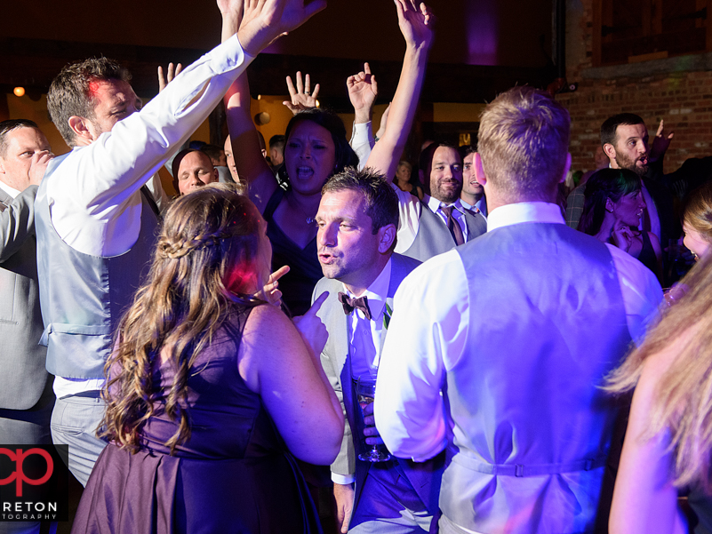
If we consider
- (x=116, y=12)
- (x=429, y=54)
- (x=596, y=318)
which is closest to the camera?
(x=596, y=318)

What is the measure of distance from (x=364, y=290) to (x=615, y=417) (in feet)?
2.92

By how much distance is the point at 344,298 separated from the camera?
1863 millimetres

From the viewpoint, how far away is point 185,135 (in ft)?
5.07

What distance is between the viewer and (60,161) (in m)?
1.75

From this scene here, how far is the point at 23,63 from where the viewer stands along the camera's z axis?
18.3ft

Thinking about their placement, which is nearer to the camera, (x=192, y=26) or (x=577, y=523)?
(x=577, y=523)

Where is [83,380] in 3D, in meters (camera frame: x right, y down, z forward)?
(-0.75, 0.31, 1.74)

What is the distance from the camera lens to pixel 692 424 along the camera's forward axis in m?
0.79

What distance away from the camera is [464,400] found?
118 centimetres

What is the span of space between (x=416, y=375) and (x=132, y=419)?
1.85 ft

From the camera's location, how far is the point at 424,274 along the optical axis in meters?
1.19

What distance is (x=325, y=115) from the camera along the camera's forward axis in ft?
8.23

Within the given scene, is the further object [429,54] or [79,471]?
[429,54]

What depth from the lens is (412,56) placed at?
216cm

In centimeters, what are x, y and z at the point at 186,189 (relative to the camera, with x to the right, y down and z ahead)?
(-86, -39, 321)

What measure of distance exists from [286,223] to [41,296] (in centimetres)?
92

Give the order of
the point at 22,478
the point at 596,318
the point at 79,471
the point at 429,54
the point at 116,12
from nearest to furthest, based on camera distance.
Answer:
the point at 596,318
the point at 79,471
the point at 22,478
the point at 116,12
the point at 429,54

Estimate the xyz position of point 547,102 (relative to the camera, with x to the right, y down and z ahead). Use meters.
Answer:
(0.37, -0.32, 1.23)

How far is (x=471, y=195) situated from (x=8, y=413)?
2796 mm

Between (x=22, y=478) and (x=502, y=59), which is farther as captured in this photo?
(x=502, y=59)

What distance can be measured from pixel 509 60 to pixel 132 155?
7798mm

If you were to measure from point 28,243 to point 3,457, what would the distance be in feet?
2.55
